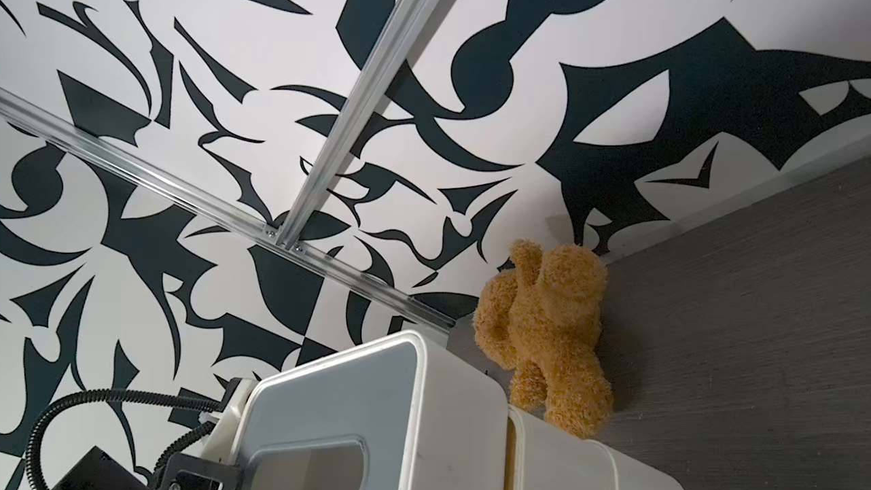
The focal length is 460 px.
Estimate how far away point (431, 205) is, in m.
0.723
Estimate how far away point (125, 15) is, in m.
0.556
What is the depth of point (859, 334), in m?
0.370
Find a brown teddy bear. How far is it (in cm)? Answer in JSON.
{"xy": [541, 284], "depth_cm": 52.7}
